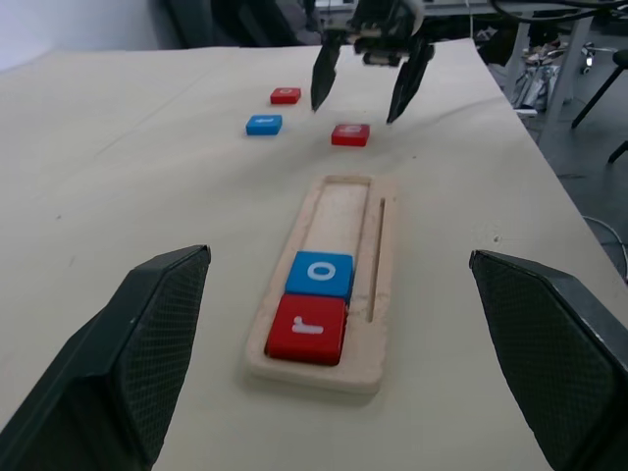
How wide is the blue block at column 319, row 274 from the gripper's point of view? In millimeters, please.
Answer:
Approx. 30mm.
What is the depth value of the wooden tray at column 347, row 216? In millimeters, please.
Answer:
Approx. 235mm.
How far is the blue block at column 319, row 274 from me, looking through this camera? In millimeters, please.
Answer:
Approx. 184mm.
